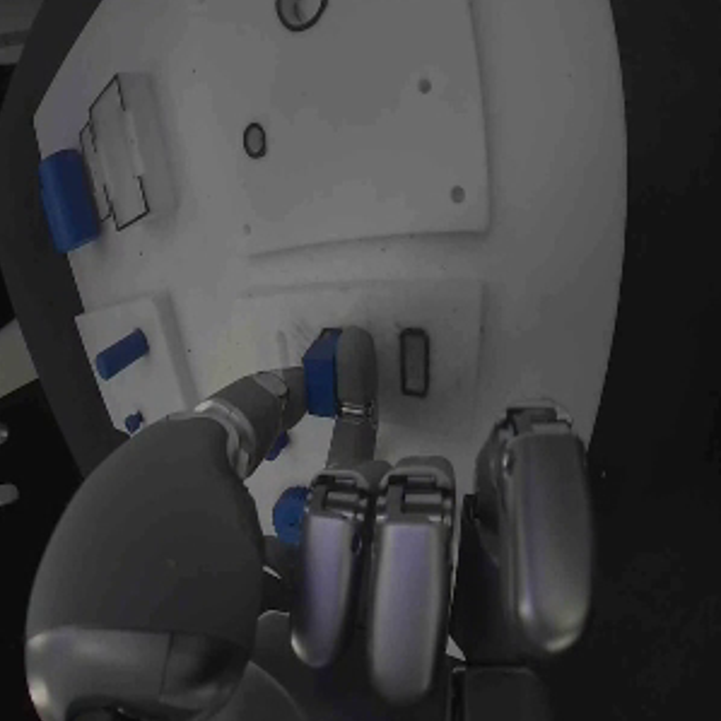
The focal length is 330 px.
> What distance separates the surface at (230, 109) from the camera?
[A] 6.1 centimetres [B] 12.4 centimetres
B
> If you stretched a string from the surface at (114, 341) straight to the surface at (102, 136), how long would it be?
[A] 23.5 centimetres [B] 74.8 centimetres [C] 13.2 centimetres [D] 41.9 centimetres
C
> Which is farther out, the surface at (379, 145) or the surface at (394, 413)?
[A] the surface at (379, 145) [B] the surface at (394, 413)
B
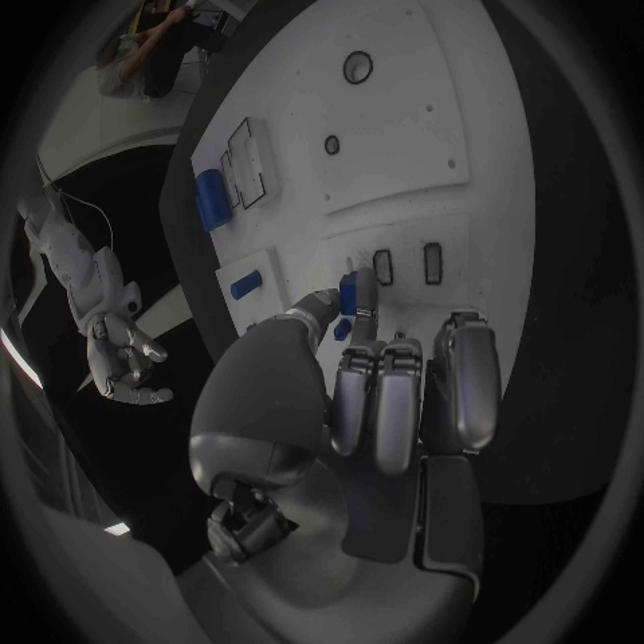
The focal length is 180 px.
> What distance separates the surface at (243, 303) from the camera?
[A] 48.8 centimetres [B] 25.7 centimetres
B
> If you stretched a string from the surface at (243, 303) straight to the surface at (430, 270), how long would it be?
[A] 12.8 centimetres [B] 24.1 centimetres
B
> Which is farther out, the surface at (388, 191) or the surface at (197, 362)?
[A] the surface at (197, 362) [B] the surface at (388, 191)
A
